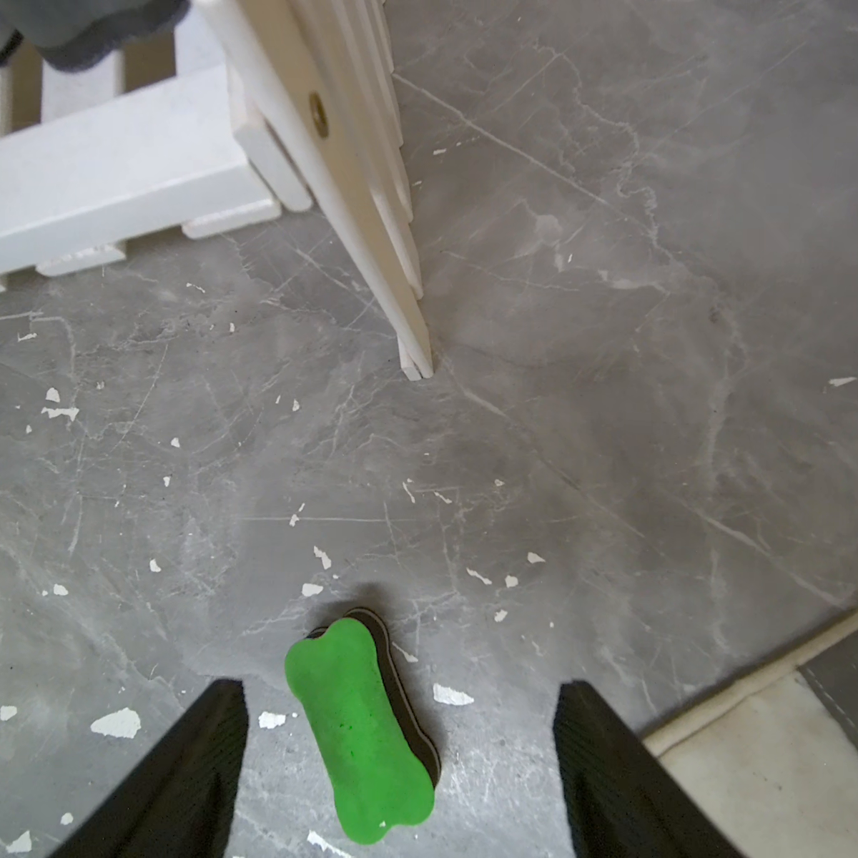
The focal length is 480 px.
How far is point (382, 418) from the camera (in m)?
0.218
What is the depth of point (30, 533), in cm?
24.9
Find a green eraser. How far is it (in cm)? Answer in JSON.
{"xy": [341, 668], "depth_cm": 18.6}
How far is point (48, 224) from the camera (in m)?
0.089
